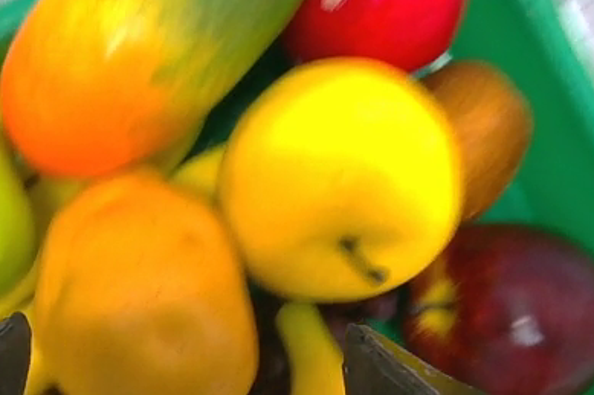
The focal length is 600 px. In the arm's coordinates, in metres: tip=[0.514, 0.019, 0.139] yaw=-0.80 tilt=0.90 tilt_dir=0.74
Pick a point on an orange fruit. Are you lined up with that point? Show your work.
Orange fruit: at (144, 304)
Going straight down, the gripper lands at: (185, 331)
Error right in the picture ≈ -0.010 m
Error up in the picture ≈ 0.007 m
Picture right, in the arm's axes = (cos(yaw), sin(yaw)) = (cos(-0.80), sin(-0.80)) = (0.697, -0.717)
Picture up, in the arm's axes = (-sin(yaw), cos(yaw)) = (0.717, 0.697)
Move = error right · picture right + error up · picture up = -0.010 · (0.697, -0.717) + 0.007 · (0.717, 0.697) = (-0.002, 0.012) m
New position = tip + move = (0.514, 0.019) + (-0.002, 0.012) = (0.512, 0.031) m
Length of the move = √((-0.002)² + 0.012²) = 0.012 m
Lined up (within 0.02 m)? 0.012 < 0.02, so yes
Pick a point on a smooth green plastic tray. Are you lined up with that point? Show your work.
Smooth green plastic tray: at (577, 93)
Going straight down, the gripper lands at: (185, 331)
Error right in the picture ≈ 0.143 m
Error up in the picture ≈ 0.084 m
Picture right, in the arm's axes = (cos(yaw), sin(yaw)) = (cos(-0.80), sin(-0.80)) = (0.697, -0.717)
Picture up, in the arm's axes = (-sin(yaw), cos(yaw)) = (0.717, 0.697)
Move = error right · picture right + error up · picture up = 0.143 · (0.697, -0.717) + 0.084 · (0.717, 0.697) = (0.160, -0.044) m
New position = tip + move = (0.514, 0.019) + (0.160, -0.044) = (0.674, -0.025) m
Length of the move = √(0.160² + (-0.044)²) = 0.166 m
Lined up (within 0.02 m)? 0.166 ≥ 0.02, so no
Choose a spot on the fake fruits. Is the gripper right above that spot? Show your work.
Fake fruits: at (341, 179)
Going straight down, the gripper lands at: (185, 331)
Error right in the picture ≈ 0.046 m
Error up in the picture ≈ 0.045 m
Picture right, in the arm's axes = (cos(yaw), sin(yaw)) = (cos(-0.80), sin(-0.80)) = (0.697, -0.717)
Picture up, in the arm's axes = (-sin(yaw), cos(yaw)) = (0.717, 0.697)
Move = error right · picture right + error up · picture up = 0.046 · (0.697, -0.717) + 0.045 · (0.717, 0.697) = (0.064, -0.002) m
New position = tip + move = (0.514, 0.019) + (0.064, -0.002) = (0.578, 0.017) m
Length of the move = √(0.064² + (-0.002)²) = 0.064 m
Lined up (within 0.02 m)? 0.064 ≥ 0.02, so no
